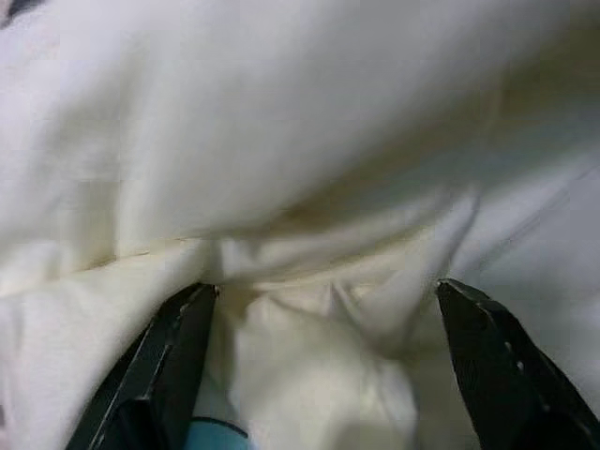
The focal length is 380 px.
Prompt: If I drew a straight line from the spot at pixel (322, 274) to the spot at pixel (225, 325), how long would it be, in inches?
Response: roughly 1.2 in

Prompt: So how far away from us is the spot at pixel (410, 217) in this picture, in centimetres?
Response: roughly 10.3 cm

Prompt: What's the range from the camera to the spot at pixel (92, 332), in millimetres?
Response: roughly 78 mm

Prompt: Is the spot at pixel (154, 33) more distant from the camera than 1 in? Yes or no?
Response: yes

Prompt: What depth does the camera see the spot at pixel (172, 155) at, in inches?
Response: roughly 3.0 in

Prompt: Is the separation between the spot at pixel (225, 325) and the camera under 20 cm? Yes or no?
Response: yes

